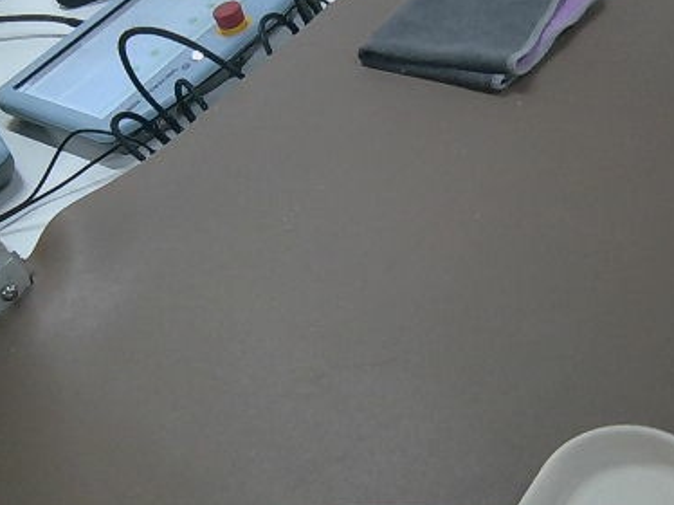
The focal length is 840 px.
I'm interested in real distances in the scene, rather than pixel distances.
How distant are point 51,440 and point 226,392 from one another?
0.090 m

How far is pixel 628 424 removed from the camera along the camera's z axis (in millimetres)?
327

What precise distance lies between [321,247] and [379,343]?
0.079m

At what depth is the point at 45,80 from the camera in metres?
0.863

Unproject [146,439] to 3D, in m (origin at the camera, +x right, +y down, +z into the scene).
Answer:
(-0.089, 0.087, 0.394)

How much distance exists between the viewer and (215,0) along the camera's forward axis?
883 millimetres

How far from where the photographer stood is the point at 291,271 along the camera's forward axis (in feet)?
1.466

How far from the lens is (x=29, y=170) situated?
0.794 meters

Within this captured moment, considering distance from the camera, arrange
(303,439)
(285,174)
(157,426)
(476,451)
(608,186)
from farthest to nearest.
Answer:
(285,174), (608,186), (157,426), (303,439), (476,451)

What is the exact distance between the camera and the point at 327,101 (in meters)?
0.553

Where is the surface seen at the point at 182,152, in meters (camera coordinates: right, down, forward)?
(-0.101, -0.066, 0.556)

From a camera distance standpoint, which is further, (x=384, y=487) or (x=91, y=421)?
(x=91, y=421)

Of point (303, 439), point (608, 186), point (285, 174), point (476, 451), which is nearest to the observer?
point (476, 451)

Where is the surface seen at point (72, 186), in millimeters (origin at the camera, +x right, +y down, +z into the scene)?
(-232, -58, 747)

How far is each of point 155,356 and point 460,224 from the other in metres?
0.171

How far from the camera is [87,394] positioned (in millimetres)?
425

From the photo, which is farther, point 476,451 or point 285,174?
point 285,174

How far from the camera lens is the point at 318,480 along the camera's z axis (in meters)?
0.351

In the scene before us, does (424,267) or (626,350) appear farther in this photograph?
(424,267)

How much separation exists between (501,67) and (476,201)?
106 mm

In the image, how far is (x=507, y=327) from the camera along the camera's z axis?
0.379 metres

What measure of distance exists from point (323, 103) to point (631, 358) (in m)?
0.281

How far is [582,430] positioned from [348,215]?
187mm
